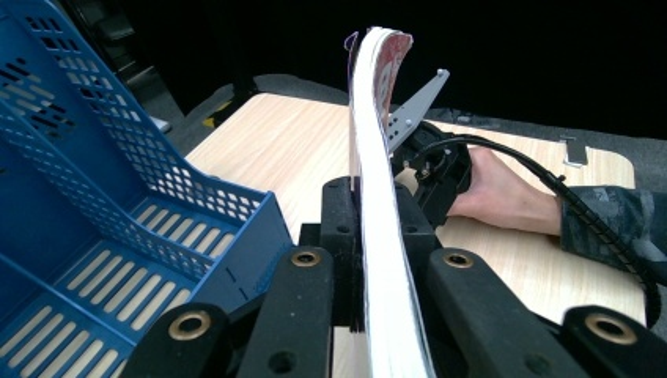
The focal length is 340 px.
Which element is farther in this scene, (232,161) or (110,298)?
(232,161)

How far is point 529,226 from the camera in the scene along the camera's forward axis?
35.6cm

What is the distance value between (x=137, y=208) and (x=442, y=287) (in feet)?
1.66

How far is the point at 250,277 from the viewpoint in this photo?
1.104 ft

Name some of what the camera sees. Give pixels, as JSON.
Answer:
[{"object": "magazine", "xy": [375, 158]}, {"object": "rack", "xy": [117, 196]}]

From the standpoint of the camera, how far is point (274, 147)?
0.54m

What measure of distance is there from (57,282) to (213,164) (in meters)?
0.24

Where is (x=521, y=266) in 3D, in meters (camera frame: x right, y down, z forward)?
(0.195, 0.081, 0.352)

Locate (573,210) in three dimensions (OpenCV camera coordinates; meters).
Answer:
(0.215, 0.019, 0.304)

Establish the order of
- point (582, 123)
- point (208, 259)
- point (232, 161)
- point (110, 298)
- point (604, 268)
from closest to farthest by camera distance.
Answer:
point (208, 259) < point (604, 268) < point (110, 298) < point (232, 161) < point (582, 123)

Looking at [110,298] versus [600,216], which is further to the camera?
[110,298]

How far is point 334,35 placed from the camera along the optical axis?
1365mm

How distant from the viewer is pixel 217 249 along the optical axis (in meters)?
0.41

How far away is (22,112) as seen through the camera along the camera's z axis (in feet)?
1.13

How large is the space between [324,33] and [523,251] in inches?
49.30

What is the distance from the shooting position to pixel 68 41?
1.025 feet

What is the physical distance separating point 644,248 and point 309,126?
0.44 metres

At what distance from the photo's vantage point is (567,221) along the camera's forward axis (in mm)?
333
